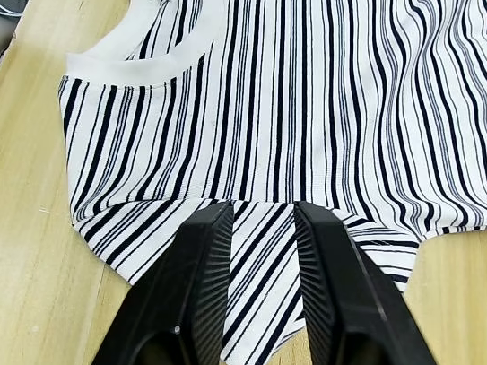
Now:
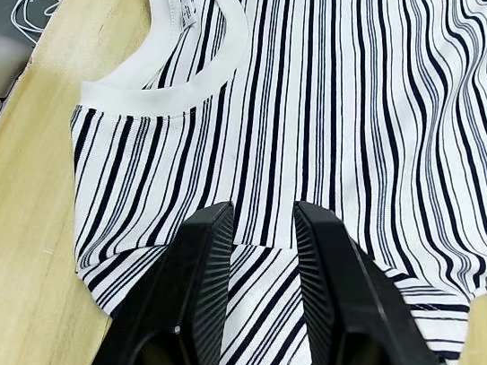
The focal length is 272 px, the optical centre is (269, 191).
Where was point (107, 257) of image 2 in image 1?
[100, 210]
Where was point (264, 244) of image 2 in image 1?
[242, 198]
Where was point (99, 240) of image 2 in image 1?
[92, 197]
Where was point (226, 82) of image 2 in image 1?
[204, 54]
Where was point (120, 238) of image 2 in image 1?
[112, 194]
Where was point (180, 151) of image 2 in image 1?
[163, 118]
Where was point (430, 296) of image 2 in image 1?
[384, 235]
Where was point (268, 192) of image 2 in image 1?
[246, 153]
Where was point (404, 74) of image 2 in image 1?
[369, 47]
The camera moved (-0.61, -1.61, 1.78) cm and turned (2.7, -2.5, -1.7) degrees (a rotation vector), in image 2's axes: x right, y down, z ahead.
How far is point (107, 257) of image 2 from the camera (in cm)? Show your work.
Same point in image 1: (100, 210)
Lens distortion: small
Without the rotation = (100, 210) rotated by (-2.7, 2.5, 1.7) degrees = (115, 218)
Shift in y = 218 - 257 = -39 px
Pixels from centre = 218 - 191 = 27 px
Depth = (focal length * move down - pixels from centre * move ahead) / shift = (272 * (-1.61) - 27 * 1.78) / (-39) = (-437.92 - 48.06) / (-39) = -485.98 / (-39) = 12.5 cm
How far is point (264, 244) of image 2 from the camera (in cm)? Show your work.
Same point in image 1: (242, 198)
Lens distortion: small
Without the rotation = (242, 198) rotated by (-2.7, 2.5, 1.7) degrees = (254, 210)
Shift in y = 210 - 244 = -34 px
Pixels from centre = 210 - 191 = 19 px
Depth = (focal length * move down - pixels from centre * move ahead) / shift = (272 * (-1.61) - 19 * 1.78) / (-34) = (-437.92 - 33.82) / (-34) = -471.74 / (-34) = 13.9 cm
